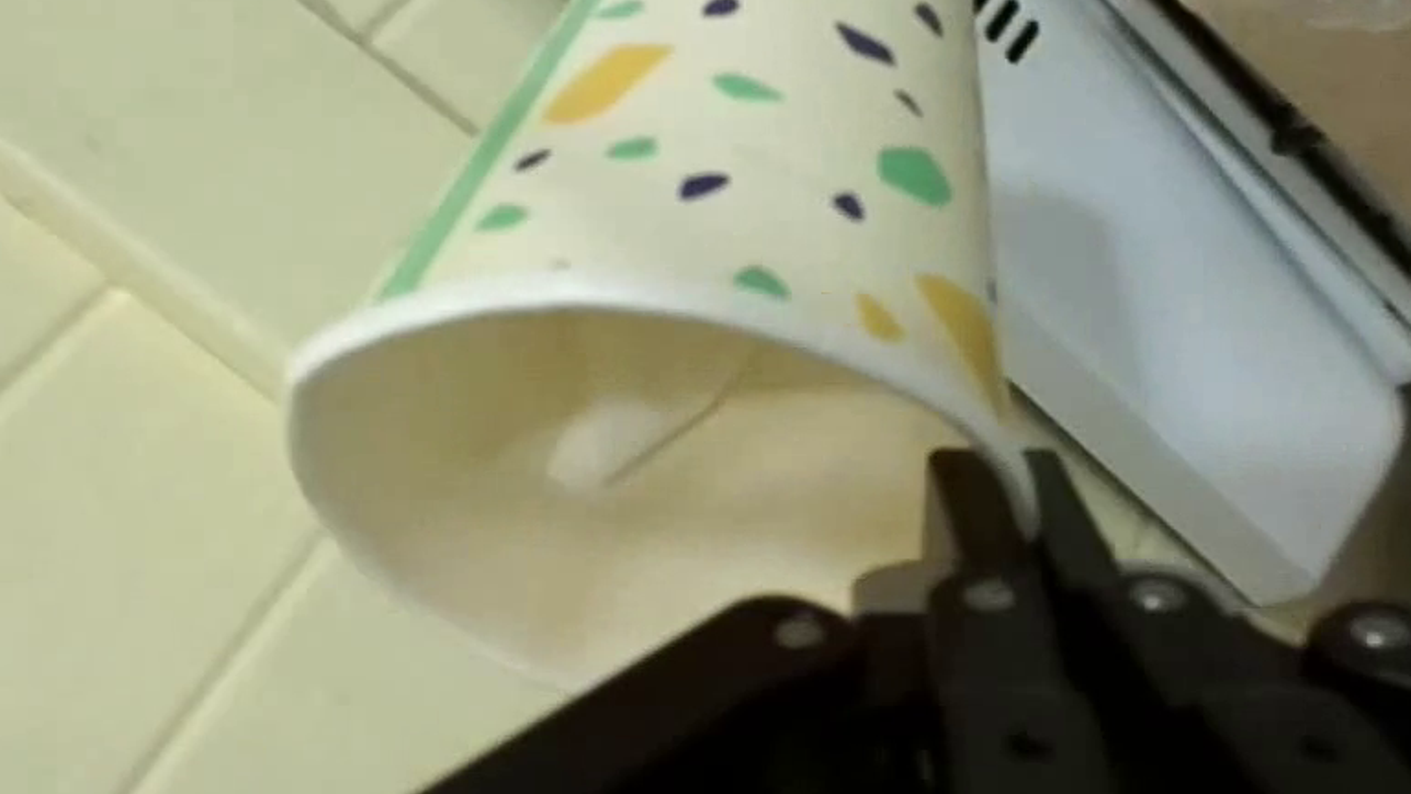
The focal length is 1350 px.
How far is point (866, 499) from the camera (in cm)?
20.8
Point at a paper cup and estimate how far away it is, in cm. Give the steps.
Location: (647, 381)
Edge pixels: (494, 651), (973, 30)
Span in pixels = √((973 − 494)² + (651 − 30)²) = 784 px
Physical span ≈ 12.0 cm
Distance from the camera = focal length × physical span ÷ span in pixels = 1350 × 12.0 ÷ 784 = 20.7 cm
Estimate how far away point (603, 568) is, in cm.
20.9
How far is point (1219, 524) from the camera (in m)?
0.50
